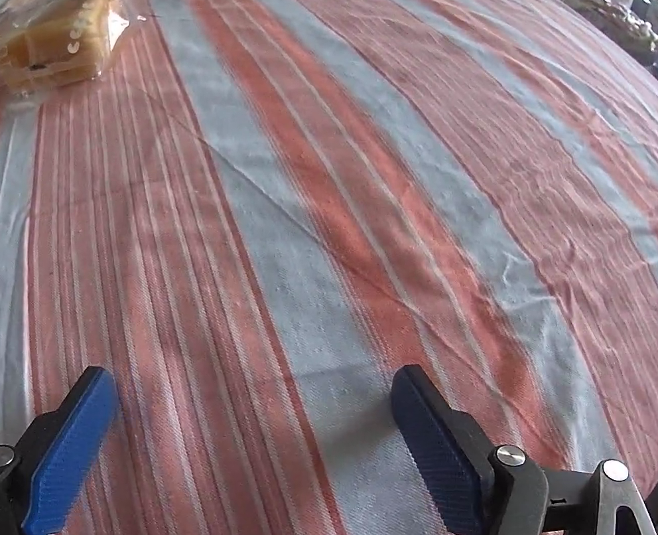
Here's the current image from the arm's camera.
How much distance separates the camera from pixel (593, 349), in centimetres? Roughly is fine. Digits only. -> 14
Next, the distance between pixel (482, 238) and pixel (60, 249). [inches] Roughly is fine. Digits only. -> 6
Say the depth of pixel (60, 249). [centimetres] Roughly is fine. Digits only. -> 13
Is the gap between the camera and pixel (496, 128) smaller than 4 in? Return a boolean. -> False
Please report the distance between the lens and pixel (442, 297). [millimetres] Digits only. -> 140
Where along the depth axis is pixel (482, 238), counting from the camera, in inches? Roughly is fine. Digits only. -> 6
